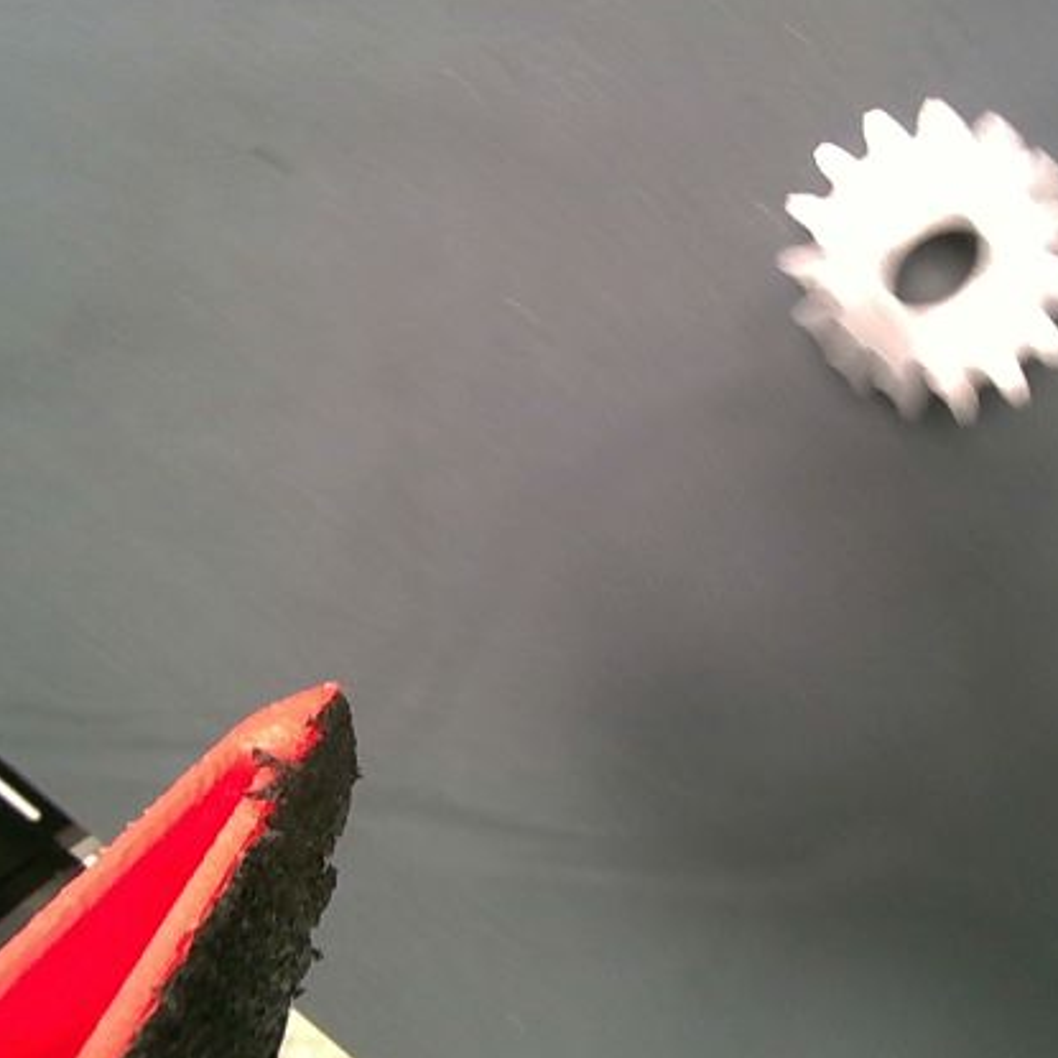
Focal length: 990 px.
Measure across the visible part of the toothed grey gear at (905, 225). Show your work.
Actual span ≈ 5.1 cm
Edge pixels: (824, 144), (1040, 361)
Span in pixels = √((1040 - 824)² + (361 - 144)²) = 306 px
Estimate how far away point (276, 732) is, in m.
0.08
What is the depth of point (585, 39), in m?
0.17
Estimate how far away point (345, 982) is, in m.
0.22
